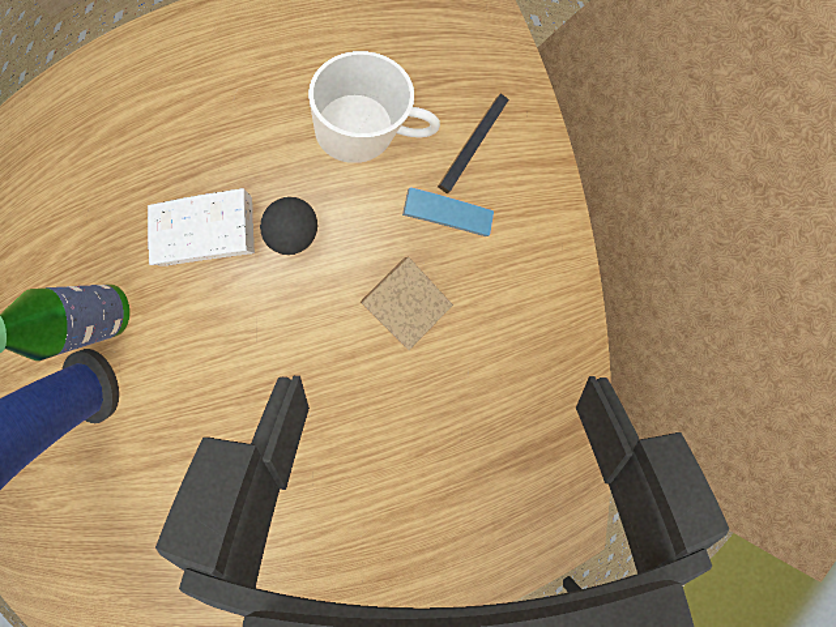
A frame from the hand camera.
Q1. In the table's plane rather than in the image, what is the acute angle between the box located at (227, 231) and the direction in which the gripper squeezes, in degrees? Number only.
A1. 5

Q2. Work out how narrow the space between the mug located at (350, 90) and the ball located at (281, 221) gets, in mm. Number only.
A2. 60

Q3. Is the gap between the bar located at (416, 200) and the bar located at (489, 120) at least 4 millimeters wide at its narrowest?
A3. yep

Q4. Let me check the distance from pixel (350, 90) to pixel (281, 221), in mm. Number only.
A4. 175

